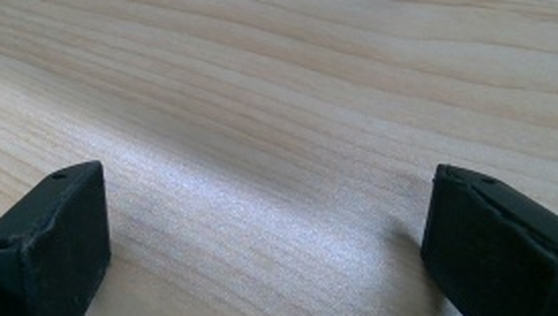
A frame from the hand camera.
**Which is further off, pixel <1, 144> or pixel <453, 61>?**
pixel <453, 61>

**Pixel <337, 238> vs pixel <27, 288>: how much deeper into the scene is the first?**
5.1 centimetres

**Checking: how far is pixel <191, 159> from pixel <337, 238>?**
4.2 centimetres

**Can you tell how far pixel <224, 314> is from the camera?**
9.6 centimetres

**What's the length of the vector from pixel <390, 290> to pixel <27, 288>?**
7.7 centimetres

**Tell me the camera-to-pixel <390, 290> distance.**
10.3 centimetres

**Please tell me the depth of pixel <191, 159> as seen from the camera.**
11.4 centimetres

